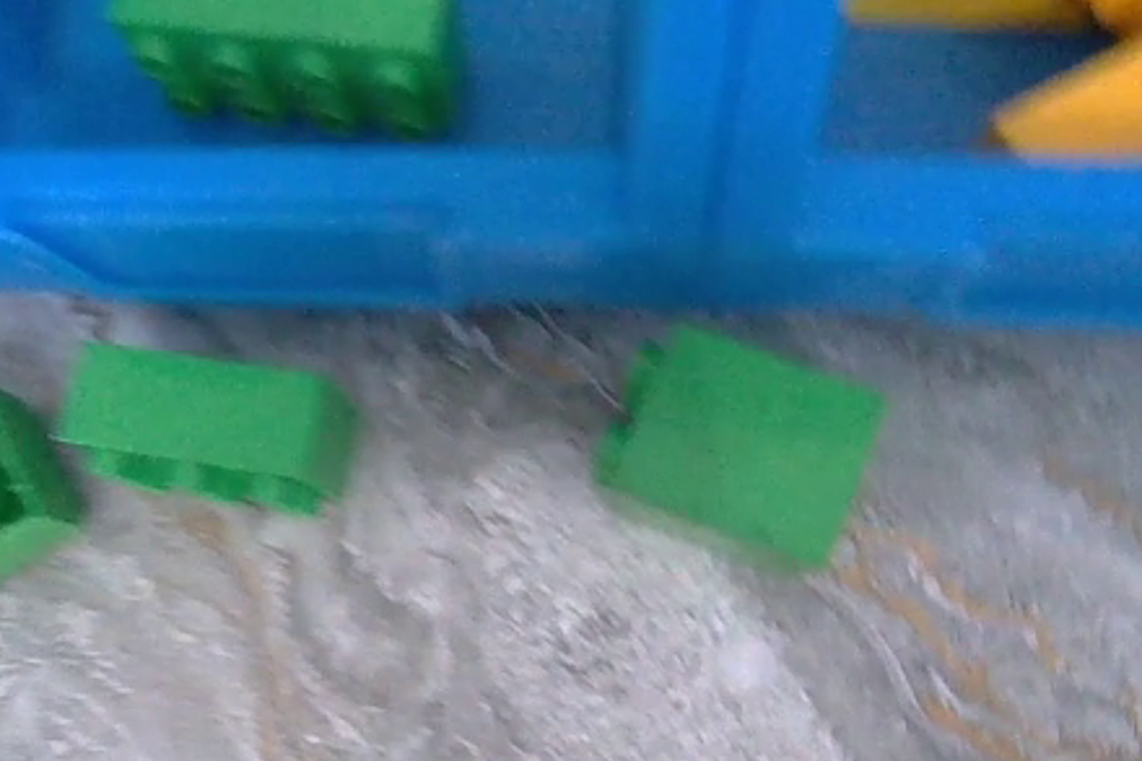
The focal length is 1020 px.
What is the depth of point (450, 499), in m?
0.208
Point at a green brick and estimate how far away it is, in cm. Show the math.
Location: (271, 29)
Opposite edges: (111, 16), (455, 48)
Span in the image = √((455 − 111)² + (48 − 16)²) = 345 px
True span ≈ 6.6 cm
Distance from the camera = focal length × true span / span in the image = 1020 × 6.6 / 345 = 19.5 cm
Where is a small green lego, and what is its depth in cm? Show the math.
Location: (162, 419)
Opposite edges: (67, 405), (352, 451)
Span in the image = √((352 − 67)² + (451 − 405)²) = 289 px
True span ≈ 5.4 cm
Distance from the camera = focal length × true span / span in the image = 1020 × 5.4 / 289 = 19.1 cm
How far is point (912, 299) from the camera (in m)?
0.170
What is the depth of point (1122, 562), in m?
0.193
